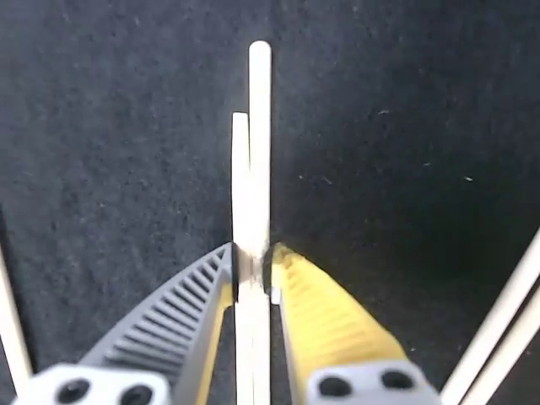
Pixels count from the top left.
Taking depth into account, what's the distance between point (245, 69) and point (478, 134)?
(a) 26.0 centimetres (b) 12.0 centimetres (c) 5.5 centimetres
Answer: c
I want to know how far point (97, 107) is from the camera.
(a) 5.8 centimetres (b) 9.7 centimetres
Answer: b
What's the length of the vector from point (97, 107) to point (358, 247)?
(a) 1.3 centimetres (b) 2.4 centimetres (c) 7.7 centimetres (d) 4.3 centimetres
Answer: c
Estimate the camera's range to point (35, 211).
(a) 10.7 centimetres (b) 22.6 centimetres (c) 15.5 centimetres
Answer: a
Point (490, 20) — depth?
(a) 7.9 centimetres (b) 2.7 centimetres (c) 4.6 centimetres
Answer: a
